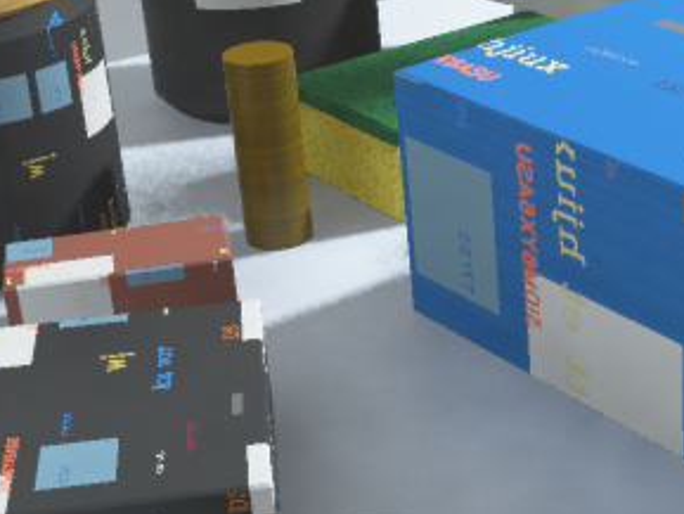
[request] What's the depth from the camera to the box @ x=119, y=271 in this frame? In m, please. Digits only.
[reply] 0.506
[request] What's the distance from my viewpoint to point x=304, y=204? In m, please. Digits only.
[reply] 0.560
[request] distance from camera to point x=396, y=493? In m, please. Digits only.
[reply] 0.433
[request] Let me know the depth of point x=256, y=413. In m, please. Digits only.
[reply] 0.413
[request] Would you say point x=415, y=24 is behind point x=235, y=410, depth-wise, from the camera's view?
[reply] Yes.
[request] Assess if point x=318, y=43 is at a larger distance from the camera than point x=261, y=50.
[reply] Yes.
